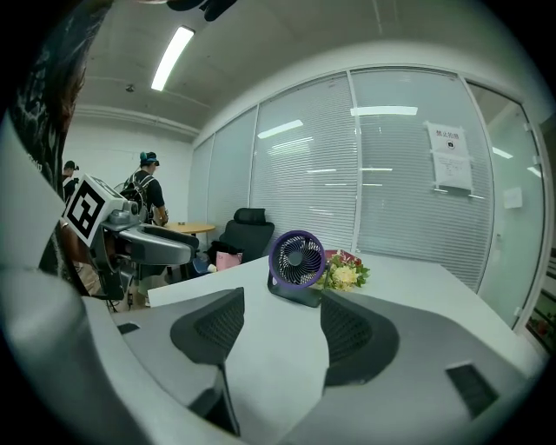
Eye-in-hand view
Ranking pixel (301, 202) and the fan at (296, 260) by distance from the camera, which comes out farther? Pixel (301, 202) is further.
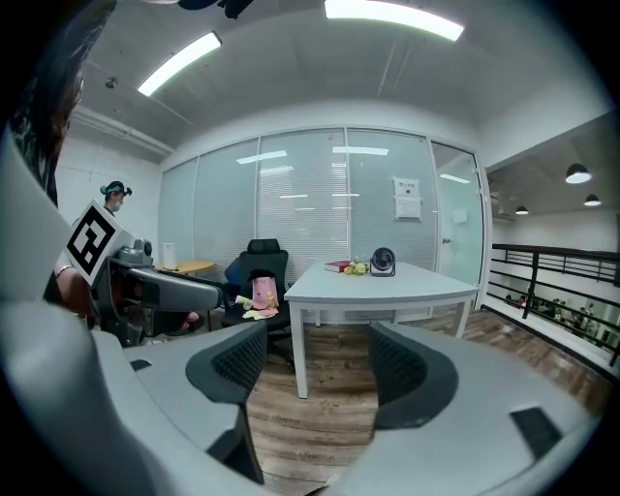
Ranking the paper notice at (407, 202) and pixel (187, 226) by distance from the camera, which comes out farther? Pixel (187, 226) is further.
